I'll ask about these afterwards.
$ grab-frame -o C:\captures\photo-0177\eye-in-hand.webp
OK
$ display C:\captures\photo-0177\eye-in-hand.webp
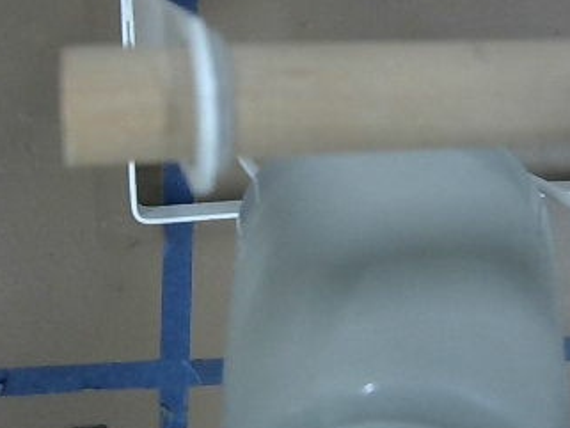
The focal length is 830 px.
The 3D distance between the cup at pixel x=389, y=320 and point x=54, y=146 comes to 6.3 inches.
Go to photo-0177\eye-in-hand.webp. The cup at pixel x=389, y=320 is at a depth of 5.2 inches.
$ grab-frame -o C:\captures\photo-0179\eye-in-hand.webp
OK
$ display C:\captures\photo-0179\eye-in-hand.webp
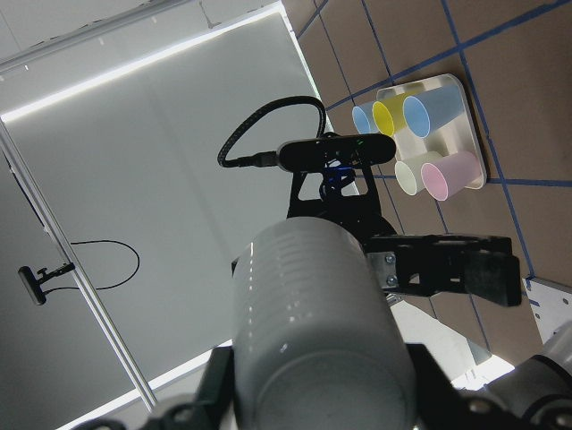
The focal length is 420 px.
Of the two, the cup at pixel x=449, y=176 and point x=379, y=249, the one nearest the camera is point x=379, y=249.
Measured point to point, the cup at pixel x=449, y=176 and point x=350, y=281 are 25.6 inches apart.
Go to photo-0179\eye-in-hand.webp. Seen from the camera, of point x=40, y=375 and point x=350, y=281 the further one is point x=40, y=375.
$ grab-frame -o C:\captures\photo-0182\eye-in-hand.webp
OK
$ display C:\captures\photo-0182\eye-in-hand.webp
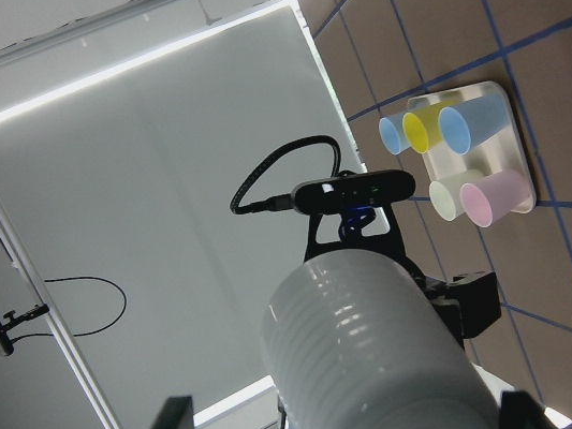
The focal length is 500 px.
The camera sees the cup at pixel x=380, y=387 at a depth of 5.7 inches.
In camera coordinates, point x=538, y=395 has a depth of 41.3 inches.
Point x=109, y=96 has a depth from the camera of 64.4 inches.
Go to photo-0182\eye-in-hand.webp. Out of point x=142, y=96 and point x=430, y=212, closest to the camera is point x=430, y=212.
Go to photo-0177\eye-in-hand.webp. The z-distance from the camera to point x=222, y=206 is 10.8 inches.
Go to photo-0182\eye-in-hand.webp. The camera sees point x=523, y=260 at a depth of 34.7 inches.
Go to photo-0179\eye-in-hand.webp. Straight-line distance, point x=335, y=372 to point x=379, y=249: 5.2 inches.
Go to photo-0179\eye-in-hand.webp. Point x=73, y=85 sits 63.9 inches from the camera.
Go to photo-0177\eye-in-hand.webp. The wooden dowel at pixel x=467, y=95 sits 3.7 inches from the camera.
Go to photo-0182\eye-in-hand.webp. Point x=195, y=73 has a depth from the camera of 65.9 inches.
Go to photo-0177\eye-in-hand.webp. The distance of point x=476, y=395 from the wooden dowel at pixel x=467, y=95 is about 2.0 inches.
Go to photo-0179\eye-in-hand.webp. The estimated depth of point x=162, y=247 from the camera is 71.6 inches.
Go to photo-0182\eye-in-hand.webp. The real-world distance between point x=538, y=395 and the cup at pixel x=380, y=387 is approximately 43.1 inches.
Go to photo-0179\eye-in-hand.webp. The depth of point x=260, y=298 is 5.8 inches.
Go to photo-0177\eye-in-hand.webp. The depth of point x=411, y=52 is 3.7 inches.
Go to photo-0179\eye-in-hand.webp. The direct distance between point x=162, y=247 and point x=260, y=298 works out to 69.2 inches.
